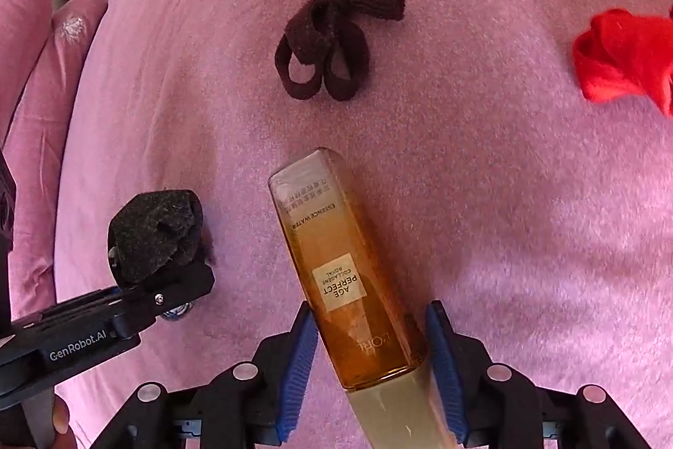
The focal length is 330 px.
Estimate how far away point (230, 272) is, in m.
0.15
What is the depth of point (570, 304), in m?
0.09
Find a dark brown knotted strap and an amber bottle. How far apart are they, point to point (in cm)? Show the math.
Dark brown knotted strap: pixel (336, 22), depth ≈ 11.4 cm
Amber bottle: pixel (355, 290), depth ≈ 10.1 cm
Difference across the image ≈ 10.2 cm
Depth difference = 11.4 − 10.1 = 1.3 cm
Distance = √(difference across the image² + depth difference²) = √(10.2² + 1.3²) = 10.3 cm
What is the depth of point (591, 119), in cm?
8.6
